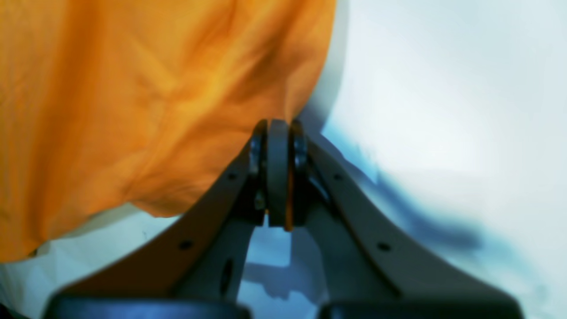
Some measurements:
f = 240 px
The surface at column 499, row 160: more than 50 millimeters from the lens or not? yes
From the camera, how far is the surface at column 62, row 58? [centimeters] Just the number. 18.6
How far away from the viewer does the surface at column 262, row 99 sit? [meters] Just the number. 0.130
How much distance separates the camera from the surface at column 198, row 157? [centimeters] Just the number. 14.5
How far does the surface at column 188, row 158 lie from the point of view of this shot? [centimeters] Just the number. 14.7
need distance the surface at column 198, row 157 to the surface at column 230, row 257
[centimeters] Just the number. 8.6
